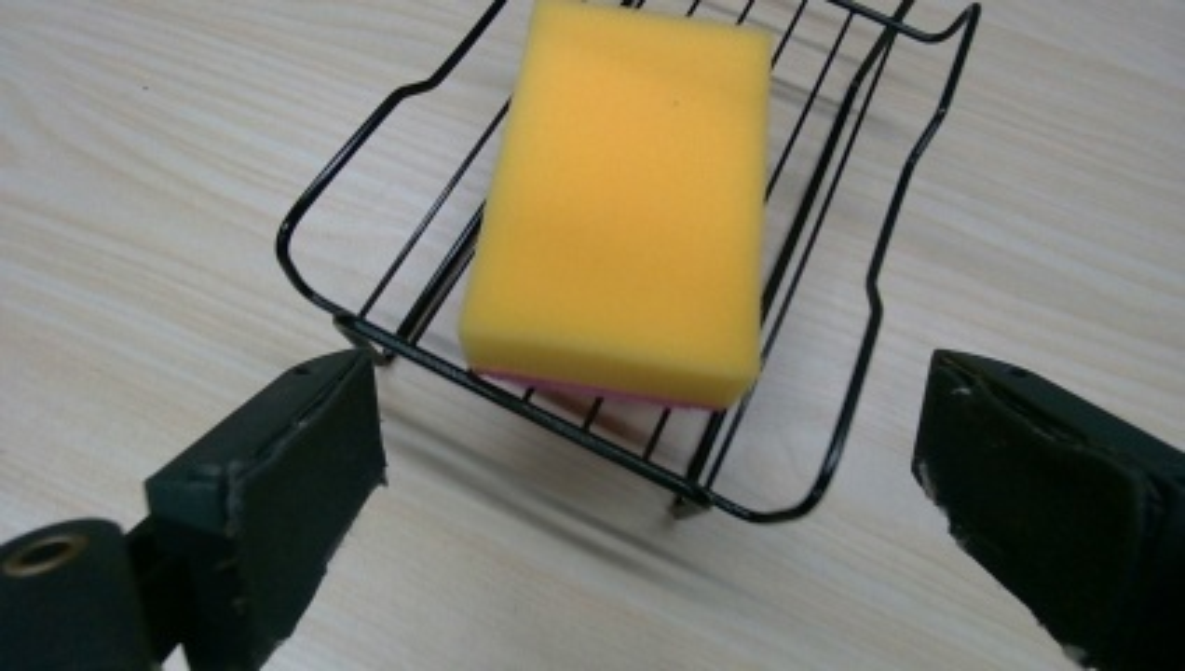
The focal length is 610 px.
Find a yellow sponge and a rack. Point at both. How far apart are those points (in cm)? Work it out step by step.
Yellow sponge: at (610, 308), depth: about 14.0 cm
Rack: at (842, 37), depth: about 26.5 cm
Difference in the image plane: about 16.4 cm
Depth difference = 26.5 - 14.0 = 12.5 cm
Straight-line distance = sqrt(difference in the image plane^2 + depth difference^2) = sqrt(16.4^2 + 12.5^2) = 20.6 cm
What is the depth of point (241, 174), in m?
0.226
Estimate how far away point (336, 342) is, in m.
0.203
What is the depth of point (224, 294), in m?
0.207
